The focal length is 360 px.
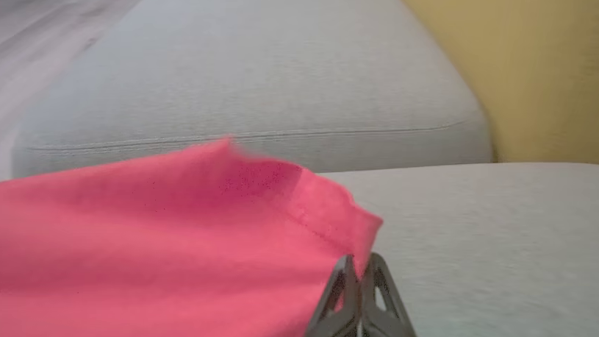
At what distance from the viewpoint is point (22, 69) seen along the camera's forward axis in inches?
61.69

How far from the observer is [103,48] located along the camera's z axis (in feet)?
1.821

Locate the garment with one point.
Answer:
(106, 295)

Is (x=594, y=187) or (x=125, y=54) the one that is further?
(x=125, y=54)

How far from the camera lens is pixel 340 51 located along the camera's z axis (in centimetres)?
49.3

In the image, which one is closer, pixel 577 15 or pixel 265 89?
pixel 577 15

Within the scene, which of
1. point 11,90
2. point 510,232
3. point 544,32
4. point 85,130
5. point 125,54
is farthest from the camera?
point 11,90

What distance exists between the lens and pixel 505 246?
0.192 meters

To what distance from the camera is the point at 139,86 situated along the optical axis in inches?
17.59

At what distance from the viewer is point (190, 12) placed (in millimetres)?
627

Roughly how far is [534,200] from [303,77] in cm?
28.7

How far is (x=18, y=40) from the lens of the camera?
1.860 m

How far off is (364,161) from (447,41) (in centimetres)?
33.6

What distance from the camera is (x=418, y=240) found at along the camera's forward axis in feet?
0.656

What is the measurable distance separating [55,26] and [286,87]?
2.004 m

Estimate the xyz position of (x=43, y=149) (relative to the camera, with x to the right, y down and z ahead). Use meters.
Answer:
(-0.253, -0.016, 0.405)

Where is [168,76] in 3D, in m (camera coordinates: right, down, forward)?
(-0.144, -0.100, 0.456)
